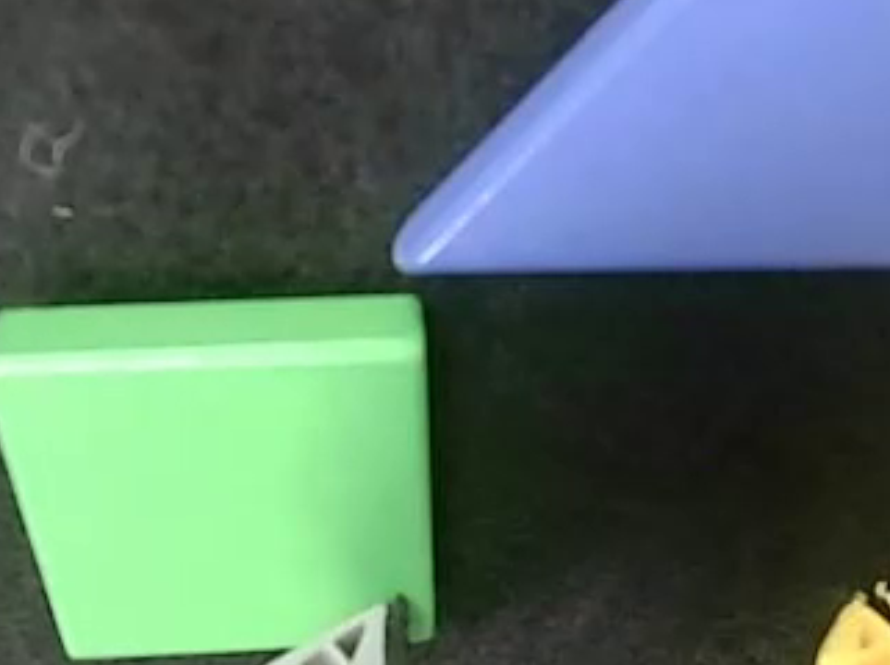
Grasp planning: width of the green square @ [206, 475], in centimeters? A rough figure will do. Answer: 4 centimeters.
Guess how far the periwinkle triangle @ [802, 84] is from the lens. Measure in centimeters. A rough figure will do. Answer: 9 centimeters.
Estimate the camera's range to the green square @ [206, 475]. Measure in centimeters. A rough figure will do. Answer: 11 centimeters.
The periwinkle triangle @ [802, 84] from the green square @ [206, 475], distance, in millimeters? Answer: 57 millimeters.
